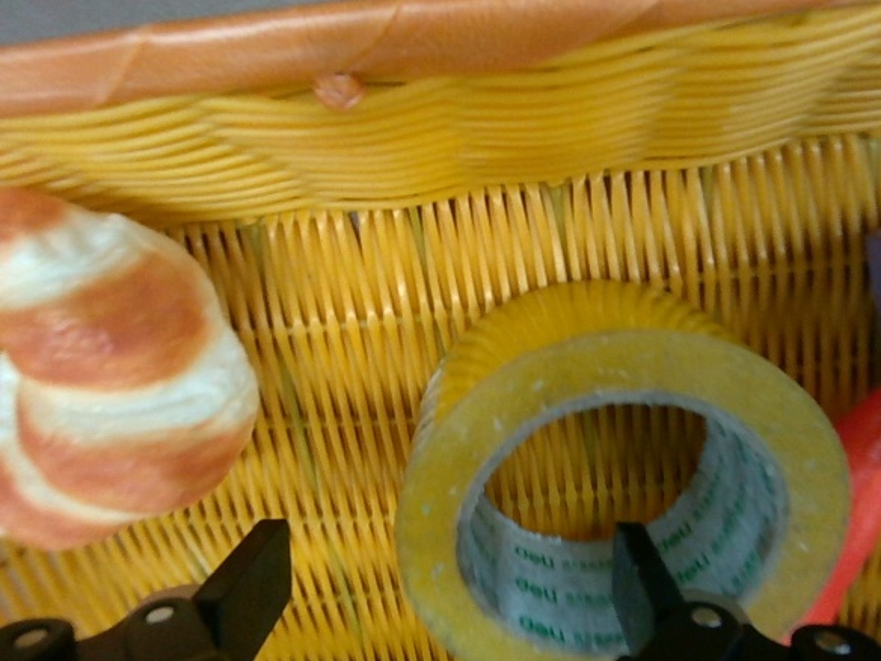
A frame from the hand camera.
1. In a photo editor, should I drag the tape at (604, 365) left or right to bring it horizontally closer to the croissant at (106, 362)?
left
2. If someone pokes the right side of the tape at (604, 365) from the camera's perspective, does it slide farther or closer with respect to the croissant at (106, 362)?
closer
